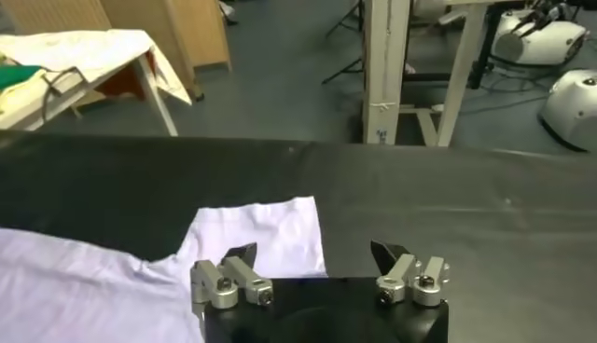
Which is nearer to us in this shot, the spot at (527, 198) or the spot at (559, 301)?
A) the spot at (559, 301) B) the spot at (527, 198)
Answer:
A
Length of the straight line joining the spot at (519, 191) and the spot at (370, 232)?
A) 38.9 cm B) 57.5 cm C) 26.3 cm D) 17.8 cm
Answer:
D
Quick one: depth of the spot at (370, 232)?
A) 32.4 cm B) 61.1 cm C) 115.0 cm
Answer:
A
